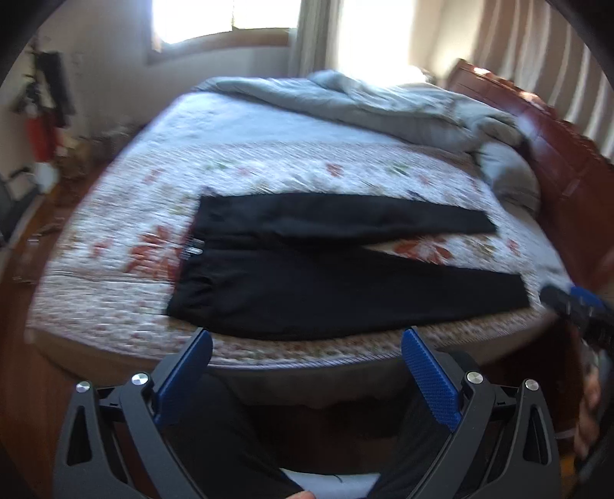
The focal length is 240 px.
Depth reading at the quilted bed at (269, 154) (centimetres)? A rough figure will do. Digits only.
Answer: 74
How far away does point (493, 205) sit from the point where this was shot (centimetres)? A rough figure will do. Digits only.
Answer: 68
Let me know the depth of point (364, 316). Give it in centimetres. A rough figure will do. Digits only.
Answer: 40
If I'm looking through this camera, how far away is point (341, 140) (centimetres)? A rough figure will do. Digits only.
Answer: 86
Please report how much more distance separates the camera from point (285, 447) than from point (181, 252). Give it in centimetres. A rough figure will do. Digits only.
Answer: 22
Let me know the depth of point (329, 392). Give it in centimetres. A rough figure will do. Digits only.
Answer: 46
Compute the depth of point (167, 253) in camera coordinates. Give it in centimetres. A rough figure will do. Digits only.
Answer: 44
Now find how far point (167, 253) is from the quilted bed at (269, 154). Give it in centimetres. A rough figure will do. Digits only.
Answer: 49
